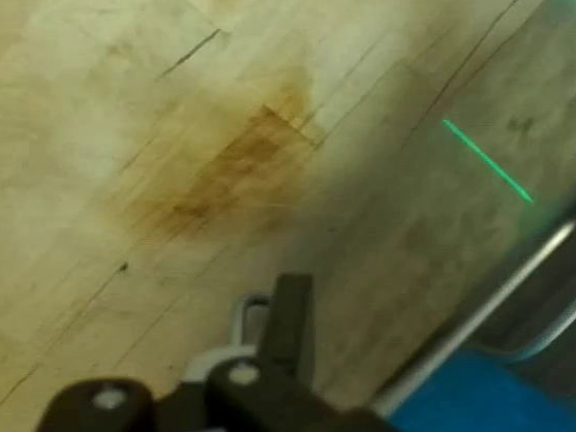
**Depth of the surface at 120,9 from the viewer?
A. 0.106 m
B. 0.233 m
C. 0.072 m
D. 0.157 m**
B. 0.233 m

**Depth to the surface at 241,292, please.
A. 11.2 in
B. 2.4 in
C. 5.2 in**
A. 11.2 in

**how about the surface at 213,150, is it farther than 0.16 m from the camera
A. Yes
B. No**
A. Yes

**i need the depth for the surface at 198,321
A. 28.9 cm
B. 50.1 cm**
A. 28.9 cm

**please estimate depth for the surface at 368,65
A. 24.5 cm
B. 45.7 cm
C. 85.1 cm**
A. 24.5 cm

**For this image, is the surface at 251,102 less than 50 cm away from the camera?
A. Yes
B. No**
A. Yes

